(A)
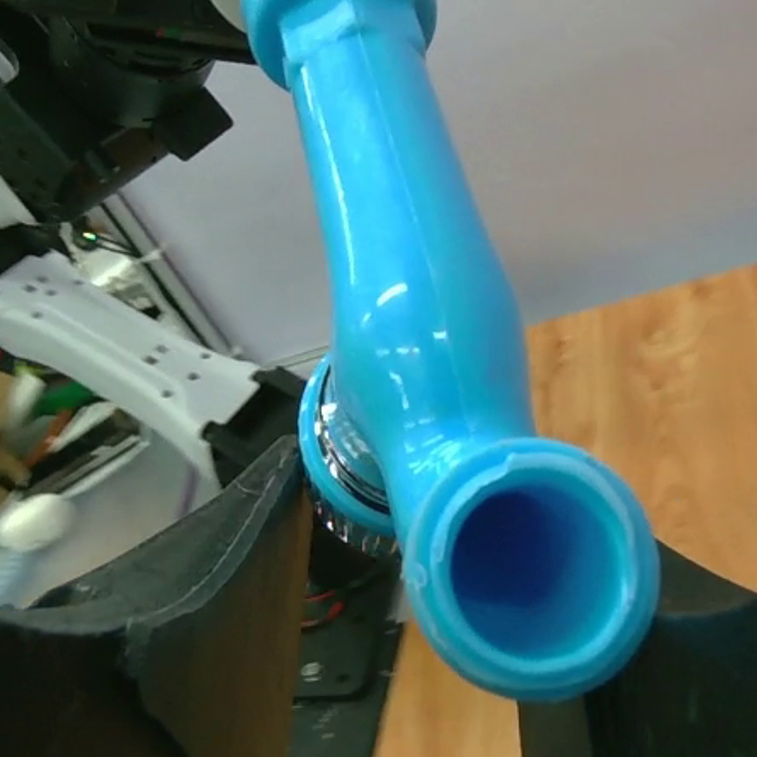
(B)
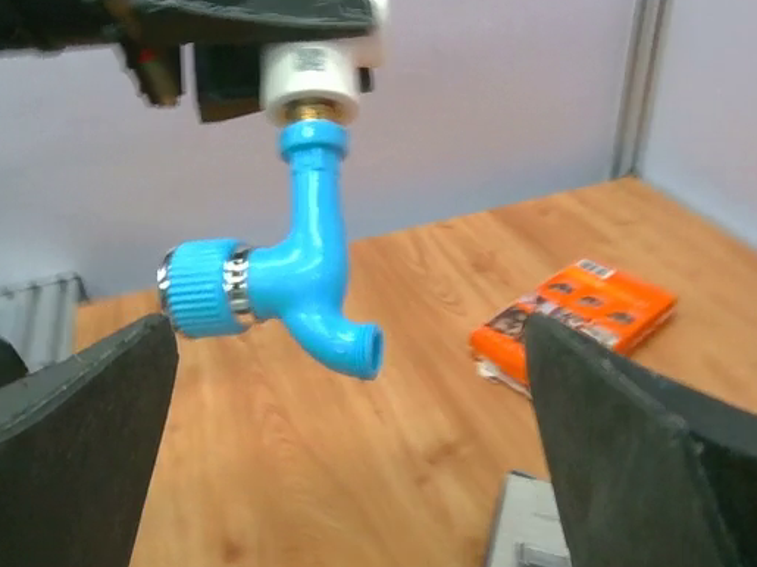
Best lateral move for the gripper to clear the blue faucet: right.
